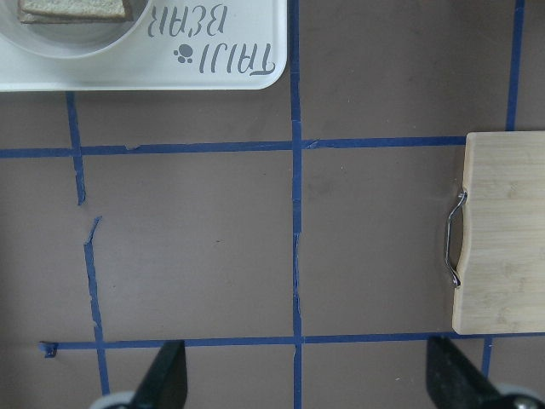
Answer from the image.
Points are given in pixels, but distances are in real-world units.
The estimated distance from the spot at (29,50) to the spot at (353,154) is 362 millimetres.
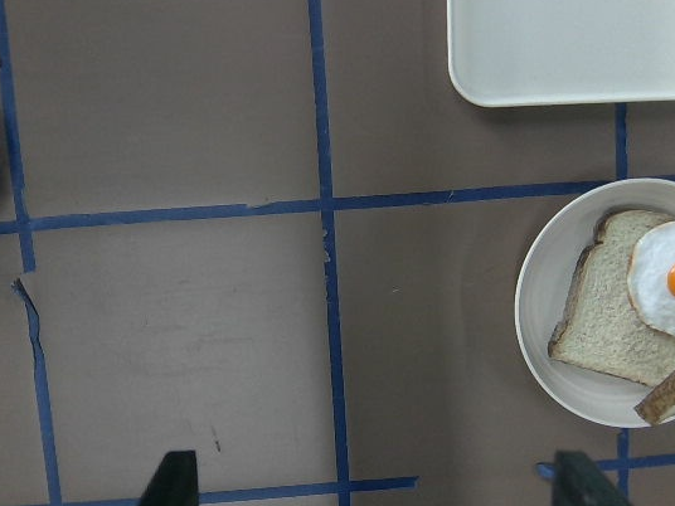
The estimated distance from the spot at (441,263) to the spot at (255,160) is 172 millimetres.
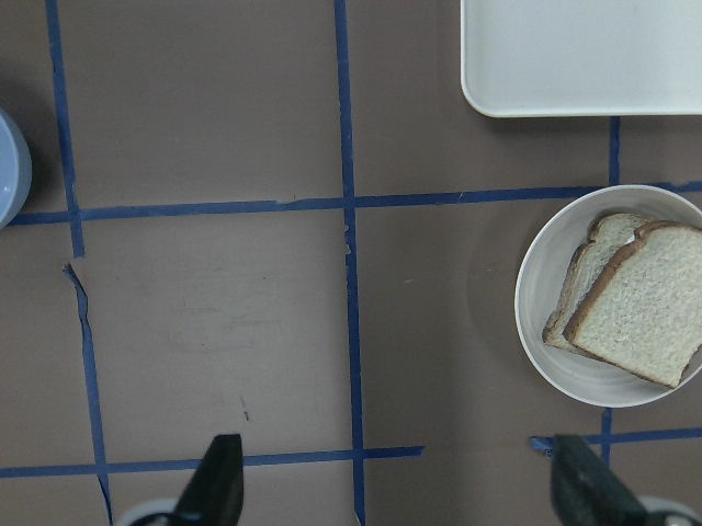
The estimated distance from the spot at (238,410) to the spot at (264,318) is 92 millimetres.
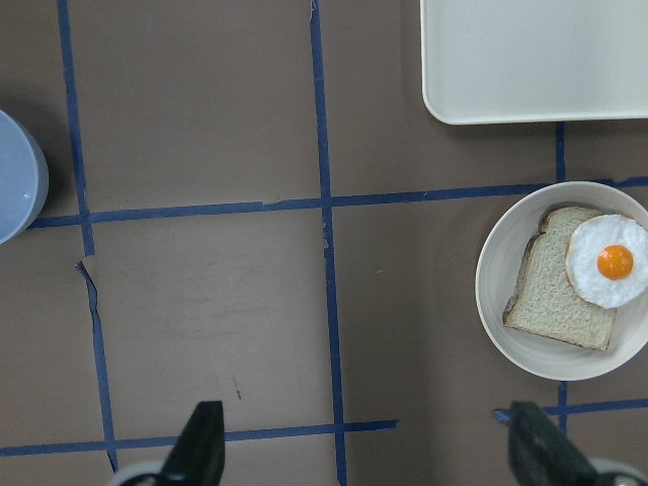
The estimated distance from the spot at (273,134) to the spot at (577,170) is 311 millimetres.
